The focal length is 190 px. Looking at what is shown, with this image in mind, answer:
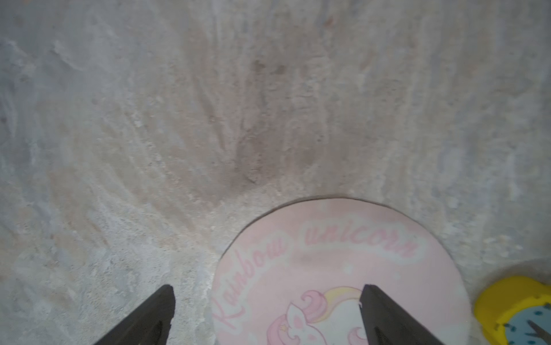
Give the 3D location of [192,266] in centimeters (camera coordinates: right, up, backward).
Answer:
(-5.9, -6.2, -15.4)

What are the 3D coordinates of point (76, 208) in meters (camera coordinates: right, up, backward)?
(-0.160, -0.021, -0.161)

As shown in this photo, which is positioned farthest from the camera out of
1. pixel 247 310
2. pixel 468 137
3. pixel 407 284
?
pixel 247 310

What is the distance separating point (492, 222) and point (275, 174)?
5.18 inches

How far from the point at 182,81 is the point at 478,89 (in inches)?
6.70

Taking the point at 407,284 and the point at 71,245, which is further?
the point at 71,245

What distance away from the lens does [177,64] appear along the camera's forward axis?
12.4cm

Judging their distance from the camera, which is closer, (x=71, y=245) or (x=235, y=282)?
(x=235, y=282)

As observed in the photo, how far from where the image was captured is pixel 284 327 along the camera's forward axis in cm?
15.1

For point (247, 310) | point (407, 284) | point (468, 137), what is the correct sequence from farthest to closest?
1. point (247, 310)
2. point (407, 284)
3. point (468, 137)

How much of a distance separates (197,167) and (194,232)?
4.7cm

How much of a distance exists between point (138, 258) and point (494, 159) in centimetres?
25.1

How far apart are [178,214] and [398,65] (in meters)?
0.17

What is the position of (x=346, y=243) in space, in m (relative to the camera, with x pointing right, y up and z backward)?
(0.053, -0.039, -0.130)

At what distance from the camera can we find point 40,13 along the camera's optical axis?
131 millimetres

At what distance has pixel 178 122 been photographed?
0.13m

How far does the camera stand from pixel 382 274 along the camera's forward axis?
13.0 centimetres

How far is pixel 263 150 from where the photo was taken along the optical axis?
0.415ft

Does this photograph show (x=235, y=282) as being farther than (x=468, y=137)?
Yes

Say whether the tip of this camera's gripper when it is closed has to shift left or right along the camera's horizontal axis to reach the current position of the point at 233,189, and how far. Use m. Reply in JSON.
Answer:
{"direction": "left", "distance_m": 0.025}

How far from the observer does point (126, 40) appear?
126mm

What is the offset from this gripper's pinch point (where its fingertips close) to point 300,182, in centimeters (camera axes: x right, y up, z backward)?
(2.1, 5.0, -3.2)

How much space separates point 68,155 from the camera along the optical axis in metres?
0.15

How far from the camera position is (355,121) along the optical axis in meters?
0.12

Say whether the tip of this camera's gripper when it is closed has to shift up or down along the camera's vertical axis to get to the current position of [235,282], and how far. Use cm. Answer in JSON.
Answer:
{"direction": "down", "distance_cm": 2.2}

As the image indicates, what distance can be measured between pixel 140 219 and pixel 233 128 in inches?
4.03

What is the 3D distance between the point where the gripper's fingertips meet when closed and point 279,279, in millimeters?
51
